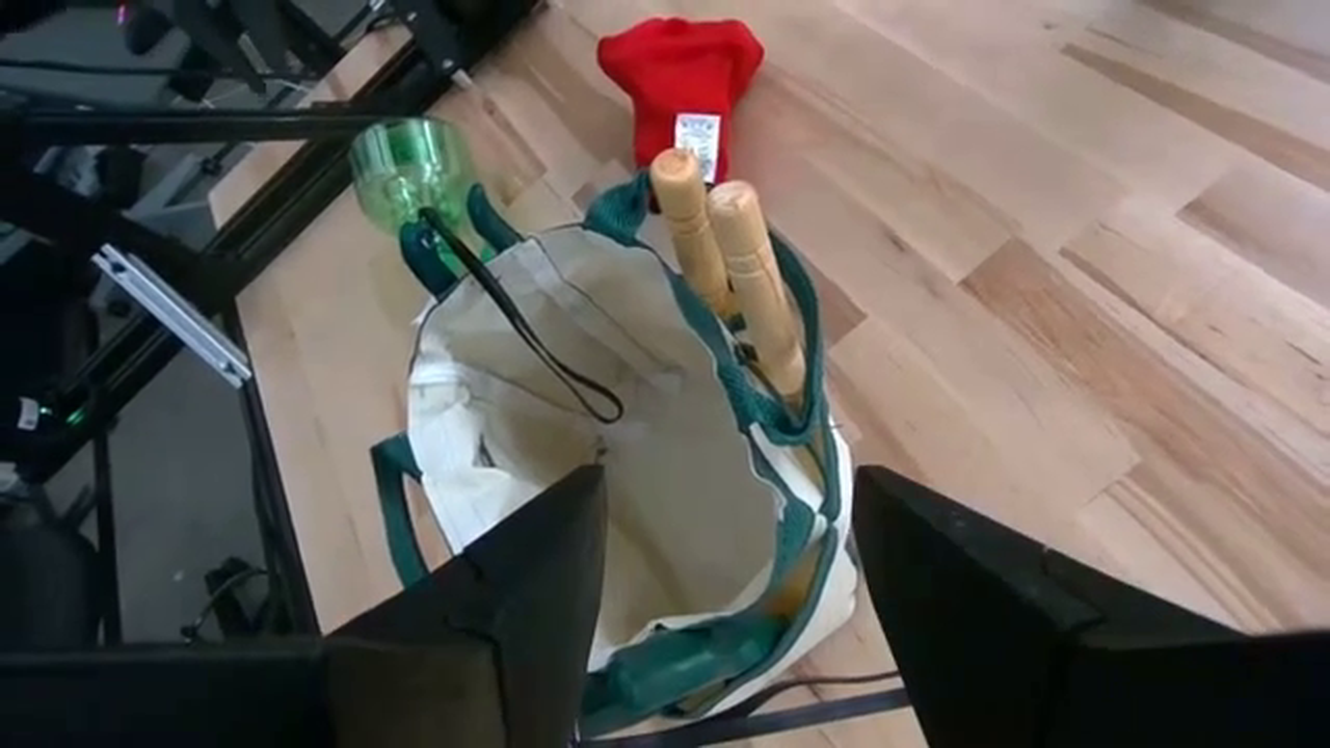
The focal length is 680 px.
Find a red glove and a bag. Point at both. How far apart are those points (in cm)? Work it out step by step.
Red glove: at (680, 63), depth ~ 41.8 cm
Bag: at (578, 366), depth ~ 36.4 cm
Offset in the image plane ~ 19.7 cm
Depth offset = 41.8 - 36.4 = 5.4 cm
Straight-line distance = sqrt(offset in the image plane**2 + depth offset**2) = sqrt(19.7**2 + 5.4**2) = 20.4 cm
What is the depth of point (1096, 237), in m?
0.331
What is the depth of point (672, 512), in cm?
37.7
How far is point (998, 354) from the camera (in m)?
0.332
